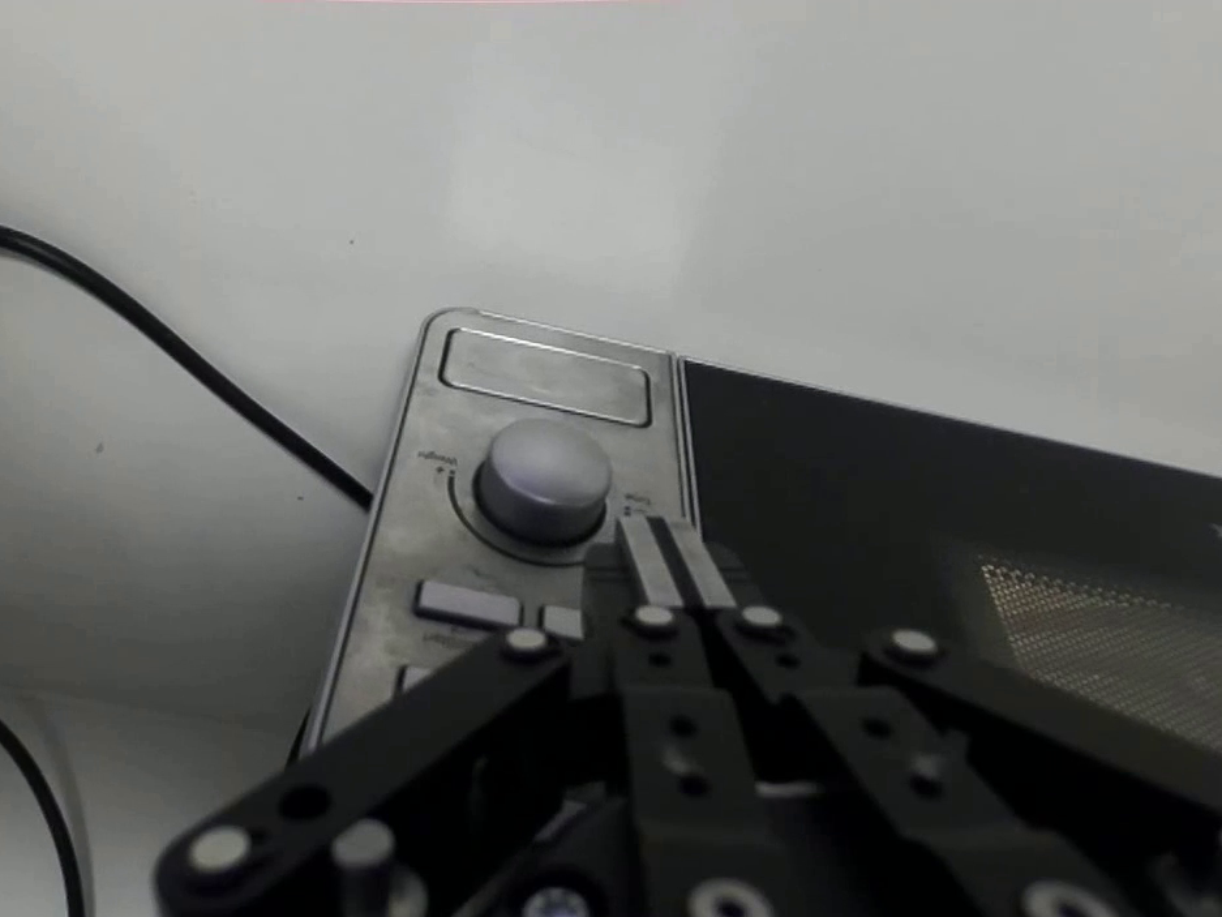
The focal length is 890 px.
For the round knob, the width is 3.1 cm.
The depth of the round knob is 20.8 cm.
